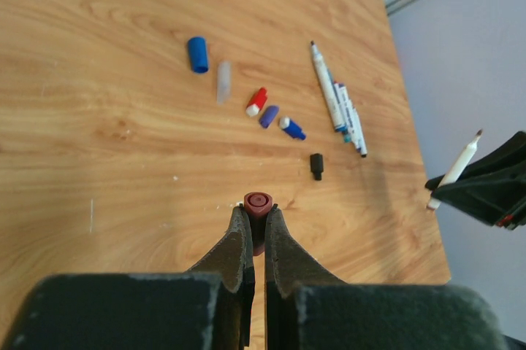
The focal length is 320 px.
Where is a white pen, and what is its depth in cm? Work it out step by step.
Position in the image: (318, 61)
Endpoints: (312, 42), (341, 131)
Apparent size = √((341 - 312)² + (131 - 42)²) = 94 px
True size ≈ 13.7 cm
Distance = focal length · true size / apparent size = 320 · 13.7 / 94 = 46.6 cm
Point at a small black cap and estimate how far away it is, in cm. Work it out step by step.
Position in the image: (316, 168)
Endpoints: (315, 153), (318, 180)
Apparent size = √((318 - 315)² + (180 - 153)²) = 27 px
True size ≈ 3.4 cm
Distance = focal length · true size / apparent size = 320 · 3.4 / 27 = 40.3 cm
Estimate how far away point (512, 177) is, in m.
0.33
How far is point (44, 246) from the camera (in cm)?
18.6
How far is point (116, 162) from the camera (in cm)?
22.8
